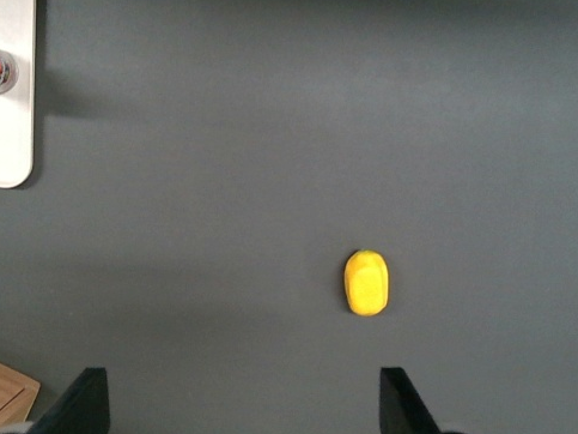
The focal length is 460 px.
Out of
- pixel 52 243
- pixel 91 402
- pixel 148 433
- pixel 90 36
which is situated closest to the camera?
pixel 91 402

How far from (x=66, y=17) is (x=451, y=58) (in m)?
0.457

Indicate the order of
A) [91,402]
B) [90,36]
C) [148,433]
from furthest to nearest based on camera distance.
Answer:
[148,433]
[90,36]
[91,402]

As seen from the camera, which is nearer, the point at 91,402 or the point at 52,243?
the point at 91,402

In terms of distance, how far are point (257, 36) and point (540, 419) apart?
60.9 centimetres

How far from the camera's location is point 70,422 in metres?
0.111

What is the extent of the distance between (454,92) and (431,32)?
7.4cm

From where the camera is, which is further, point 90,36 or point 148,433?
point 148,433

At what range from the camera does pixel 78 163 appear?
0.561 m

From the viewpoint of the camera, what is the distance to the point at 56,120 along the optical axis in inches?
21.76

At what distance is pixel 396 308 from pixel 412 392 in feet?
1.612

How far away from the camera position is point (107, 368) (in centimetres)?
60.5

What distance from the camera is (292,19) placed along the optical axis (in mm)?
536

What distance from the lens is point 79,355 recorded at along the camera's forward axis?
0.602 meters

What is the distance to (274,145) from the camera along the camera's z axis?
559 millimetres

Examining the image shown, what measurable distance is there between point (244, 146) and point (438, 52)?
0.252 m

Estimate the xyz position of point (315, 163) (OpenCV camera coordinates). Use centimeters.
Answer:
(3.1, -6.5, 56.3)

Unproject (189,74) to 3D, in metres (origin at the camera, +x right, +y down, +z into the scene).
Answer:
(-0.119, -0.170, 0.545)

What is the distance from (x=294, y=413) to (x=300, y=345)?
0.317 feet

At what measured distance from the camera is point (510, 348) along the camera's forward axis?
60.3cm

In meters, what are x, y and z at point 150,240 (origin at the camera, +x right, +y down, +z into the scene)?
(-0.176, 0.030, 0.577)

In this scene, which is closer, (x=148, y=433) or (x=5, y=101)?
(x=5, y=101)

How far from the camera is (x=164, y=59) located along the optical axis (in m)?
0.542
